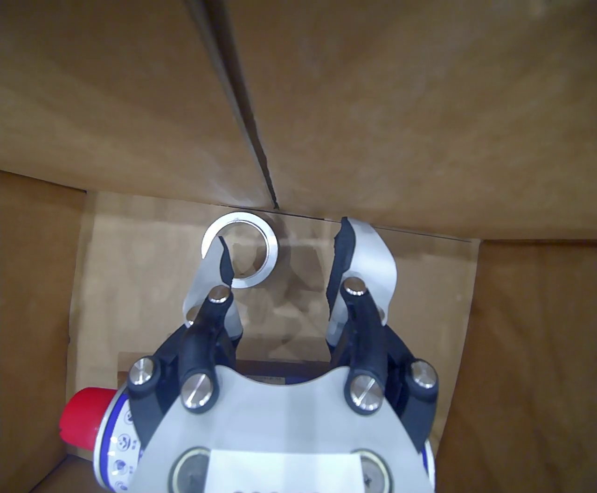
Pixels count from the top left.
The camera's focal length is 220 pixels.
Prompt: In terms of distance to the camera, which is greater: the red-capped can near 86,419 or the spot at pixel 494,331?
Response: The spot at pixel 494,331.

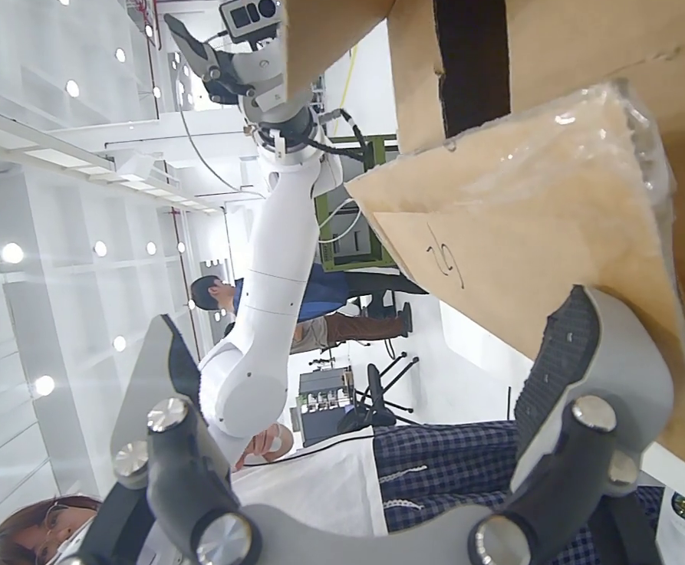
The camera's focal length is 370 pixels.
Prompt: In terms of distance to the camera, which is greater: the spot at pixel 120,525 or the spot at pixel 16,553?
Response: The spot at pixel 16,553.

